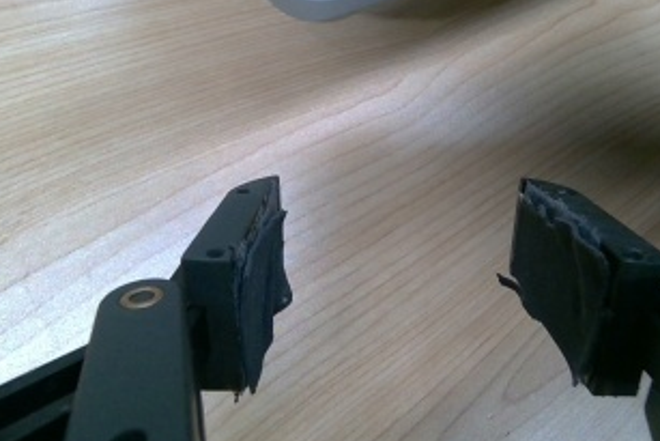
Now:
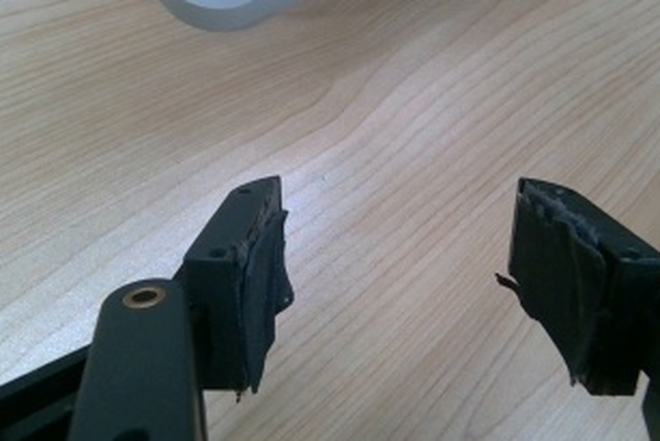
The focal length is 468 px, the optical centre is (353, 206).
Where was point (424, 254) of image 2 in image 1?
[476, 235]
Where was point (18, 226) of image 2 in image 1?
[131, 163]
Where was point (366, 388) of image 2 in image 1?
[417, 342]
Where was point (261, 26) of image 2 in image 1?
[344, 20]
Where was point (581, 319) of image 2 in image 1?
on the gripper
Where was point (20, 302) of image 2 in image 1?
[129, 225]
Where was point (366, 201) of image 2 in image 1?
[427, 181]
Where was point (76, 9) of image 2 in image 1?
out of view
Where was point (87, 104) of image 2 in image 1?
[194, 68]
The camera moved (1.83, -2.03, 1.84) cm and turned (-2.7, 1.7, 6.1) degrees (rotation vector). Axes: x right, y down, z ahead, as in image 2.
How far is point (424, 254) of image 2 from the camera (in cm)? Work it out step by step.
In image 1: (476, 235)
Lens distortion: small
Corrected for the turn = (476, 235) rotated by (2.7, -1.7, -6.1) degrees = (462, 200)
Disparity in y = 200 − 254 = -54 px
Pixels from centre = 200 − 206 = -6 px
Depth = (focal length × move down − pixels from centre × move ahead) ÷ disparity = (468 × (-2.03) − (-6) × 1.84) ÷ (-54) = (-950.04 − (-11.04)) ÷ (-54) = -939 ÷ (-54) = 17.4 cm
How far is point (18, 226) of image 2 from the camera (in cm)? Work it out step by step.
In image 1: (131, 163)
Lens distortion: small
Corrected for the turn = (131, 163) rotated by (2.7, -1.7, -6.1) degrees = (108, 165)
Disparity in x = 108 − 18 = 90 px
Pixels from centre = 108 − 353 = -245 px
Depth = (focal length × move right − pixels from centre × move ahead) ÷ disparity = (468 × 1.83 − (-245) × 1.84) ÷ 90 = (856.44 − (-450.8)) ÷ 90 = 1307.24 ÷ 90 = 14.5 cm
